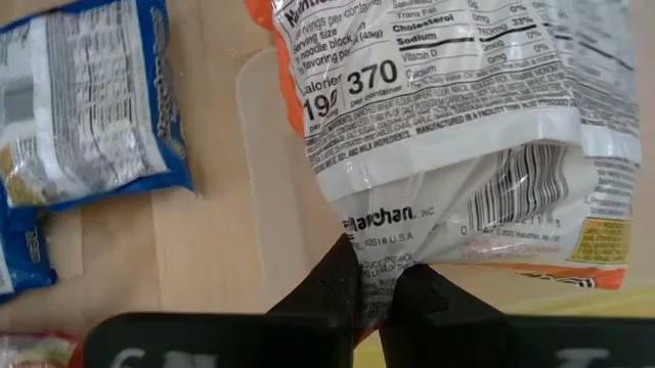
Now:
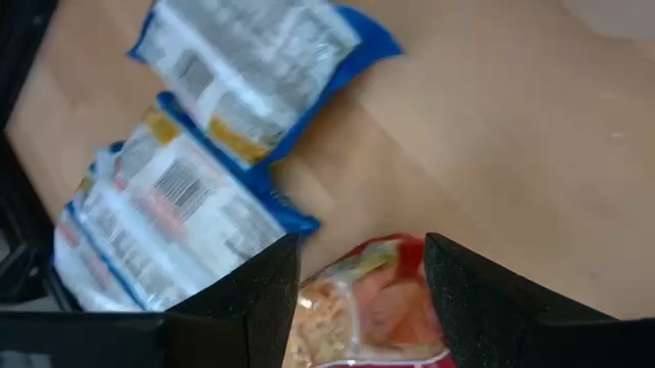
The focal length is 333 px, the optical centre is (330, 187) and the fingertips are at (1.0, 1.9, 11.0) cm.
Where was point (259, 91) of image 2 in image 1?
[60, 157]
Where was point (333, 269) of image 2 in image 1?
[6, 340]
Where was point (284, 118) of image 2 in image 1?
[73, 187]
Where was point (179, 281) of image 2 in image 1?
out of view
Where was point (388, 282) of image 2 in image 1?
out of view
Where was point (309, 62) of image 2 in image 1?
[118, 162]
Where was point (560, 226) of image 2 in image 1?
out of view
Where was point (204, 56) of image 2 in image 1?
[36, 95]
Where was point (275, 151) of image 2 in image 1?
[52, 206]
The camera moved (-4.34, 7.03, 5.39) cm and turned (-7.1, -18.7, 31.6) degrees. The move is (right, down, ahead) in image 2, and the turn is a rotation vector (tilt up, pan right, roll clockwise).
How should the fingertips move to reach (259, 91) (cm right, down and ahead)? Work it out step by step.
Match in image 1: (60, 157)
Lens distortion: small
With the camera's turn undone = (60, 157) rotated by (7.1, 18.7, -31.6) degrees = (213, 221)
Parallax in y = 221 − 91 = 130 px
Pixels from centre = 221 − 187 = 34 px
Depth = (focal length × move down − pixels from centre × move ahead) / parallax = (333 × 7.03 − 34 × 5.39) / 130 = (2340.99 − 183.26) / 130 = 2157.73 / 130 = 16.6 cm
Right of the camera = (x − centre x) × depth / focal length = (259 − 330) × 16.6 / 333 = -3.5 cm
Down from the camera = (y − centre y) × depth / focal length = (91 − 187) × 16.6 / 333 = -4.8 cm
From the fingertips = (right, down, depth) − fingertips = (-3.5, -4.8, 16.6) − (1.0, 1.9, 11.0) = (-4.5, -6.7, 5.6) cm
If I closed now, would that point be between the fingertips? no
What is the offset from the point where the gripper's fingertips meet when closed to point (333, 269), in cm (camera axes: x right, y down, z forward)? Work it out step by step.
Match in image 1: (6, 340)
Lens distortion: small
With the camera's turn undone = (6, 340) rotated by (7.1, 18.7, -31.6) degrees = (261, 360)
Parallax in y = 360 − 269 = 91 px
Pixels from centre = 360 − 187 = 173 px
Depth = (focal length × move down − pixels from centre × move ahead) / parallax = (333 × 7.03 − 173 × 5.39) / 91 = (2340.99 − 932.47) / 91 = 1408.52 / 91 = 15.5 cm
Right of the camera = (x − centre x) × depth / focal length = (333 − 330) × 15.5 / 333 = 0.1 cm
Down from the camera = (y − centre y) × depth / focal length = (269 − 187) × 15.5 / 333 = 3.8 cm
From the fingertips = (right, down, depth) − fingertips = (0.1, 3.8, 15.5) − (1.0, 1.9, 11.0) = (-0.9, 1.9, 4.5) cm
If I closed now, would that point be between the fingertips? no
